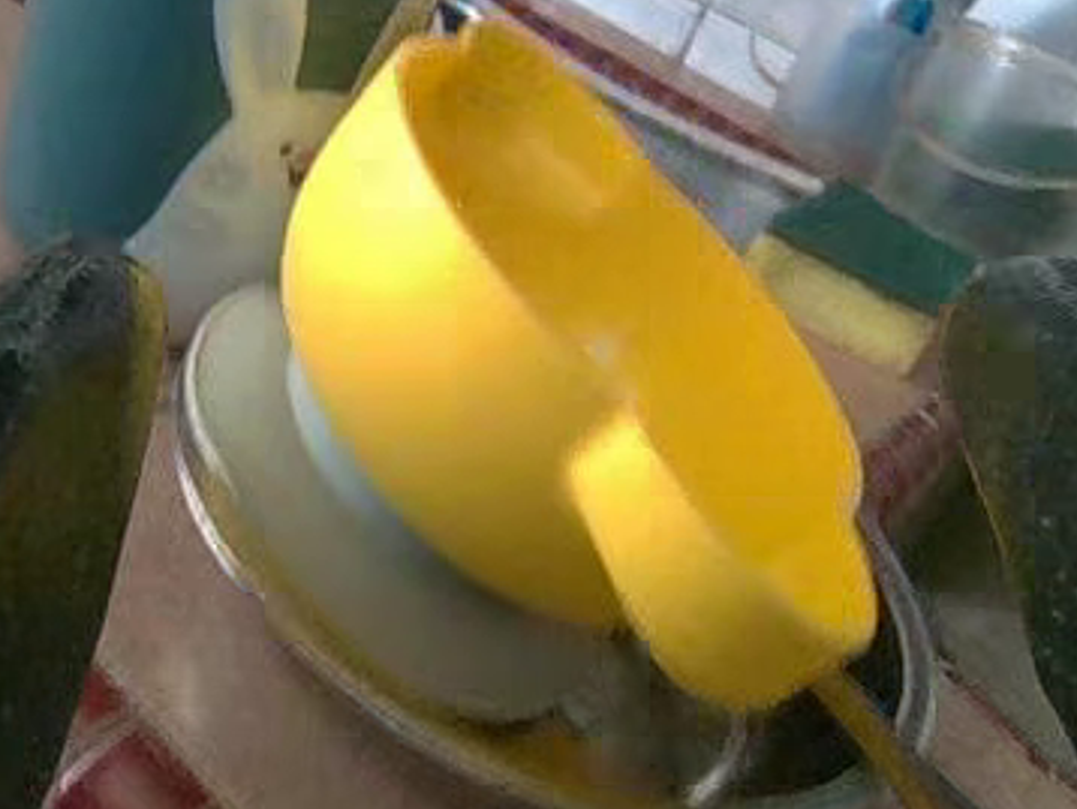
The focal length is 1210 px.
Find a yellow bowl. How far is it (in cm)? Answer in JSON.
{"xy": [555, 368], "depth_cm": 16.4}
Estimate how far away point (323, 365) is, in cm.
19.0
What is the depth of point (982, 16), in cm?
63.5
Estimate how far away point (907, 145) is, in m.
0.552
